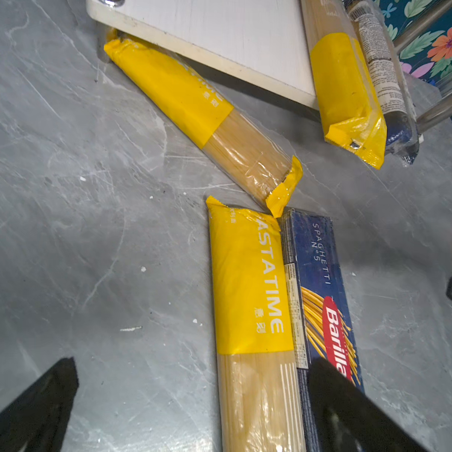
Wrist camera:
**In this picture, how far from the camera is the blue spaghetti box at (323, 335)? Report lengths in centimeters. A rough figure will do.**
25 cm

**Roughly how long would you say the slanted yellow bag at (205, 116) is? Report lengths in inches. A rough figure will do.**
10 in

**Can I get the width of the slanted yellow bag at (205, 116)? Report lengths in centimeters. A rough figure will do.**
6 cm

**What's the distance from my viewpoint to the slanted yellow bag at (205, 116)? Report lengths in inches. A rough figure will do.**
11 in

